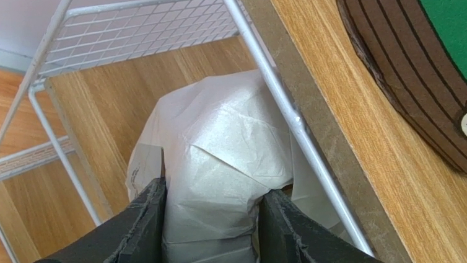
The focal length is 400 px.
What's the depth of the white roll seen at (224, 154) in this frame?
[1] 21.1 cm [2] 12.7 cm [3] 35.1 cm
[2]
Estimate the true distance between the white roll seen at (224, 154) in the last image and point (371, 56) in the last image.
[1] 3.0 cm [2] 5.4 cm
[2]
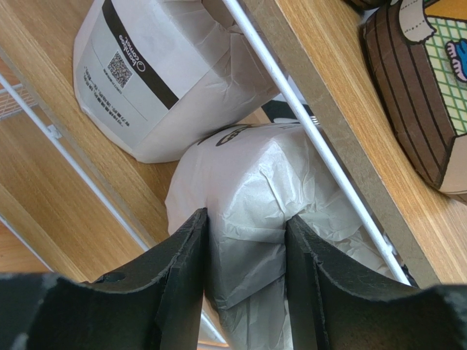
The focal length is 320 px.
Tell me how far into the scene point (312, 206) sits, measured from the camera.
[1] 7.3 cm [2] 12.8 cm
[2]
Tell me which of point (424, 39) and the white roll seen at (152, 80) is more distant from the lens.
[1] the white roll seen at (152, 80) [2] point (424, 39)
[1]
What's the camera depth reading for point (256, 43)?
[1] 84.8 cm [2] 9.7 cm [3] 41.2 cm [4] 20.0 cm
[2]
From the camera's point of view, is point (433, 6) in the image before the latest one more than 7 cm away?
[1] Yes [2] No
[1]
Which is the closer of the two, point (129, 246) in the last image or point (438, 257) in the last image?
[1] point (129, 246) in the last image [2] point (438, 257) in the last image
[2]
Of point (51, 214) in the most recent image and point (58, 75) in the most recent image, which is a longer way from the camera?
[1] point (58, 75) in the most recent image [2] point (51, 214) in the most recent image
[2]
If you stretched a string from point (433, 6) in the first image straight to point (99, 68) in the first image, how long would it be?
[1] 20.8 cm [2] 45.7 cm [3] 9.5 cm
[1]
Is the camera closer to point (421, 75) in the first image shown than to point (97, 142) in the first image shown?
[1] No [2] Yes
[2]
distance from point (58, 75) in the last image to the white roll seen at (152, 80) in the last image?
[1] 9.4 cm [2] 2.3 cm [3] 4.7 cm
[1]
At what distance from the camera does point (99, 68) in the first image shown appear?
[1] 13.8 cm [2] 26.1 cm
[2]
